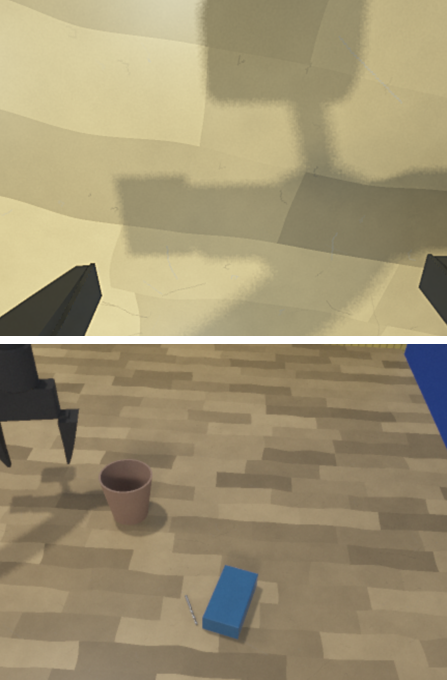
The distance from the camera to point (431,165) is 17 centimeters.
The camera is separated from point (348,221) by 18 centimeters.
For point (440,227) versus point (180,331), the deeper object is point (180,331).
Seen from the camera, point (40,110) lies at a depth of 16 centimeters.
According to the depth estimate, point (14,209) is 18 centimeters from the camera.
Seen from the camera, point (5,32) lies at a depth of 14 centimeters.
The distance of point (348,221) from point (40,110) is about 15 centimeters.
